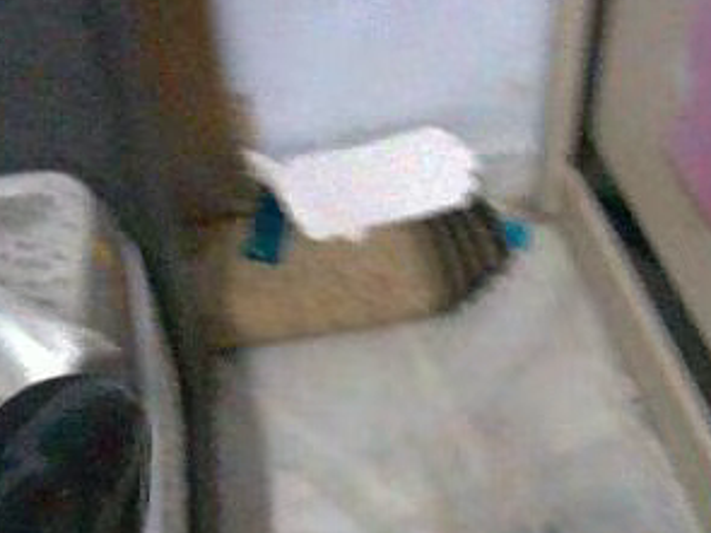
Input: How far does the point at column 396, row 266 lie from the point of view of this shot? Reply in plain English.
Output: About 111.9 cm.
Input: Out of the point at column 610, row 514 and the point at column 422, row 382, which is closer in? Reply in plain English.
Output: Going with the point at column 610, row 514.
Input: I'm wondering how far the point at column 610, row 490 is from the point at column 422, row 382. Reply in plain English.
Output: ~25.2 cm
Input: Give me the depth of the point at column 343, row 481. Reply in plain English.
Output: About 102.3 cm.
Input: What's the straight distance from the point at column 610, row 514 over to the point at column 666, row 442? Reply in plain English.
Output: roughly 9.5 cm
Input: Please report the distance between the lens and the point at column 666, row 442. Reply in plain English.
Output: Approximately 98.6 cm.
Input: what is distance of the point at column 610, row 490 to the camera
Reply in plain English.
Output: Estimated at 99.6 cm.
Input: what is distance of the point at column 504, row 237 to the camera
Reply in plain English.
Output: Roughly 123.9 cm from the viewpoint.
